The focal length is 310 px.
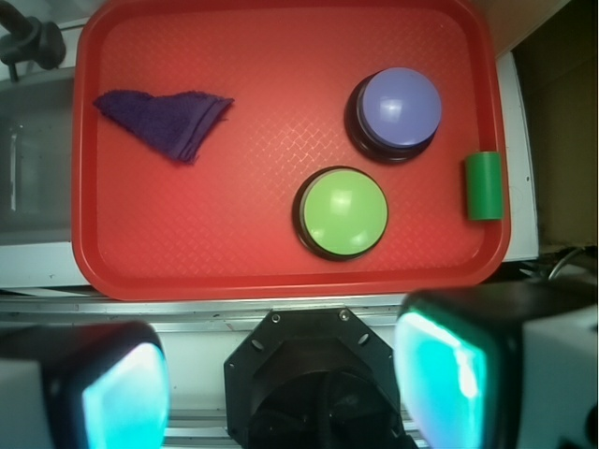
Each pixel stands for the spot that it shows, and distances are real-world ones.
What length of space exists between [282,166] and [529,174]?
0.840 feet

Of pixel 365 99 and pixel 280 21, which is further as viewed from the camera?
pixel 280 21

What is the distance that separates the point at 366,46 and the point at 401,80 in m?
0.067

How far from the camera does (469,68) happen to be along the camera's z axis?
301 millimetres

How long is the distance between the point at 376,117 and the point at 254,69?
0.421ft

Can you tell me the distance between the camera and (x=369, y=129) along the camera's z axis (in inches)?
10.44

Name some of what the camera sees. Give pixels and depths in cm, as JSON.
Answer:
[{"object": "dark blue fuzzy cloth", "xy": [163, 119], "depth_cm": 28.0}, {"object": "red tray", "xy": [187, 253], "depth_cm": 28.6}, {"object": "purple button", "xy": [399, 108], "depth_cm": 26.1}, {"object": "green cylinder", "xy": [485, 184], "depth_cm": 27.0}, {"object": "light green button", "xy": [342, 212], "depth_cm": 25.8}]

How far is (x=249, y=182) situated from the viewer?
29.1cm

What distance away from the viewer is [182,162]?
0.950ft

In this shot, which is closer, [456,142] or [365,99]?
[365,99]

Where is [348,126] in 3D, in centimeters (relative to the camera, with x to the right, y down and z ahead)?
(6.0, -9.5, 28.6)

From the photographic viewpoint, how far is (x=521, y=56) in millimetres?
308

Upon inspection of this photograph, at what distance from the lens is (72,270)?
284 mm

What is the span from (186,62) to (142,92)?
5.2cm

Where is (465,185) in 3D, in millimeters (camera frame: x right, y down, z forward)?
(177, -42, 295)

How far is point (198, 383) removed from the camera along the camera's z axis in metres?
0.281

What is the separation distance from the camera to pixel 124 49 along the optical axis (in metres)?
0.293
